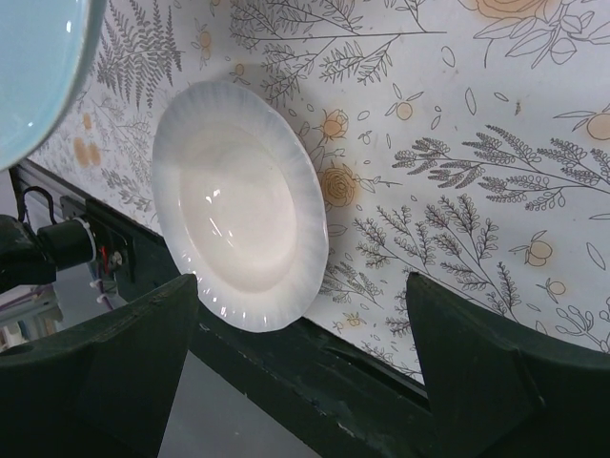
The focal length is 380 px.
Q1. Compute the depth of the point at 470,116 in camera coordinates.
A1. 0.184 m, roughly.

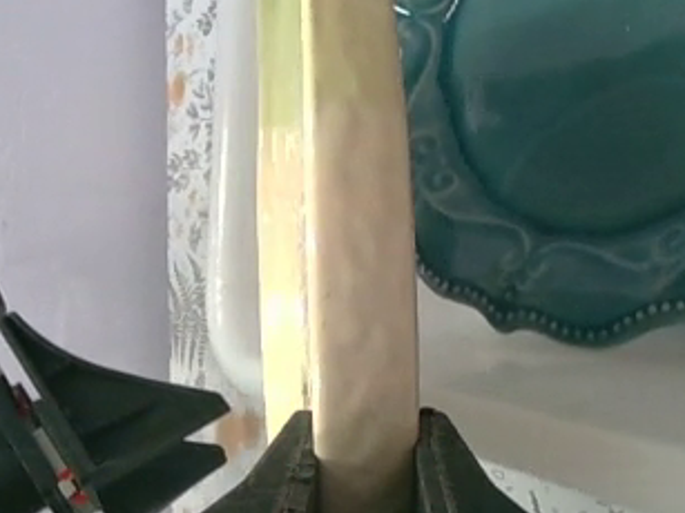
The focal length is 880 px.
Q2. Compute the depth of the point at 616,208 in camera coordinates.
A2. 0.285 m, roughly.

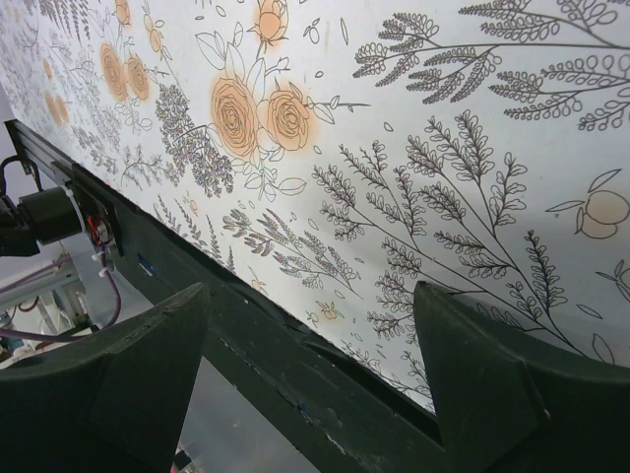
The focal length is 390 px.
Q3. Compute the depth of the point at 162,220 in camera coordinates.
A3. 0.318 m, roughly.

